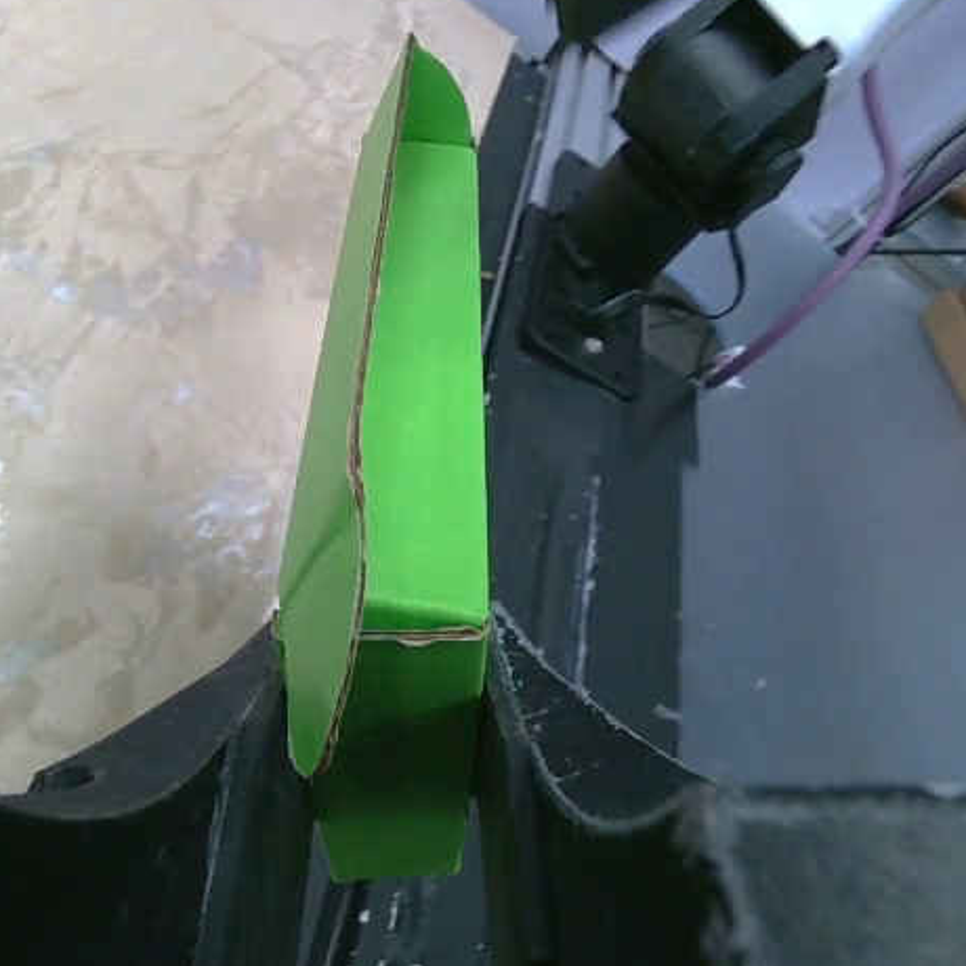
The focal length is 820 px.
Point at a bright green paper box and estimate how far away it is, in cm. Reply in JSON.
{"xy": [385, 607], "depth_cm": 9.2}
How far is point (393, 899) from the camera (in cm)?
23.4
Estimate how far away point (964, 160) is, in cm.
63.5
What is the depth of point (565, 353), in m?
0.405
